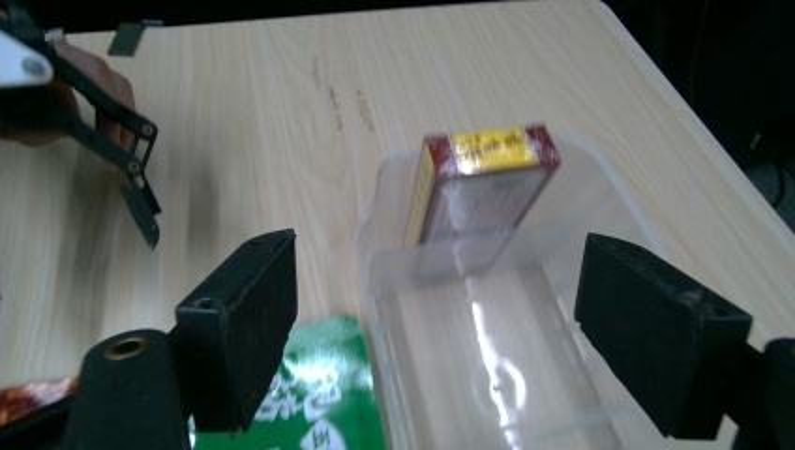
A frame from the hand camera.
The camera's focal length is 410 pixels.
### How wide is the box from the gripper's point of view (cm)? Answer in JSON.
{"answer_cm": 6.4}

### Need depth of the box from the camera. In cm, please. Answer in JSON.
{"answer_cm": 19.0}

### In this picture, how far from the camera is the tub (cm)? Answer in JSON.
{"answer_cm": 25.5}

